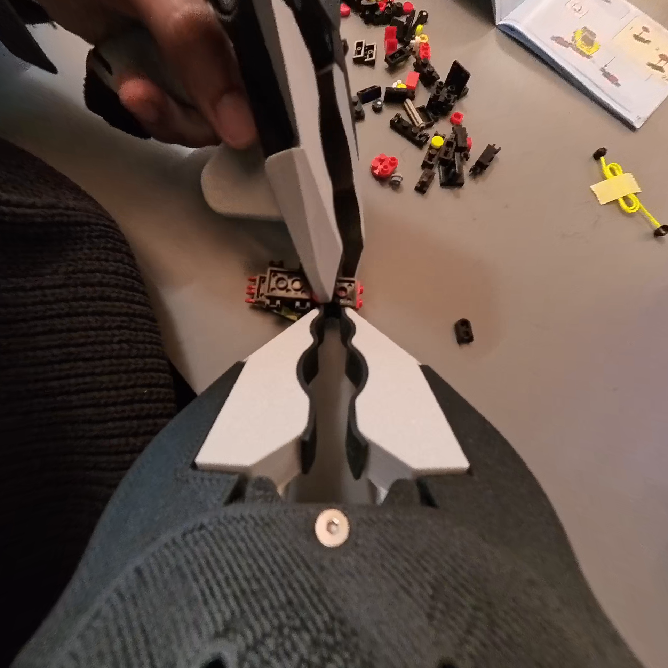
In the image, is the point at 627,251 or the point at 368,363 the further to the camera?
the point at 627,251

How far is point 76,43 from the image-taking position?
0.640ft

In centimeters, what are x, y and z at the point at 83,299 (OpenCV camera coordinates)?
(-10.4, -1.4, 11.6)

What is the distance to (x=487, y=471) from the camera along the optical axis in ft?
0.207

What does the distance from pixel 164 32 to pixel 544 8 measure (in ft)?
1.000

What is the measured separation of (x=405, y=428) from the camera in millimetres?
72

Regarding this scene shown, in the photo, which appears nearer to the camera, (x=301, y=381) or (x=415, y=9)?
(x=301, y=381)

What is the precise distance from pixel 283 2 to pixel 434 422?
13.7 cm

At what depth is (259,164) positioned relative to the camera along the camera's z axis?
115 millimetres

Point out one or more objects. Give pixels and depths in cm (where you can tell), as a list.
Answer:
- assembly (285, 289): 15.1 cm
- booklet (578, 54): 21.7 cm
- grey table (542, 361): 16.9 cm
- red round plate (383, 166): 18.2 cm
- taped yellow cord (618, 188)

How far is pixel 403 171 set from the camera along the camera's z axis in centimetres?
19.1

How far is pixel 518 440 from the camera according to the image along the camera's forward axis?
159mm

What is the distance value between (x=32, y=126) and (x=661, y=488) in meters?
0.437

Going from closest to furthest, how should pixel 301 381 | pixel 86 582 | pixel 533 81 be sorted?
pixel 86 582 < pixel 301 381 < pixel 533 81

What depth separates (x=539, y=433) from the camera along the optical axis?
16.0cm

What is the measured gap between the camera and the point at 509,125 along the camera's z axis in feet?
0.668

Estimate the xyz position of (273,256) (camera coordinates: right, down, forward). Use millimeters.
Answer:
(-37, -48, 173)

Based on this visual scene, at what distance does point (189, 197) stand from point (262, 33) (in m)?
0.122
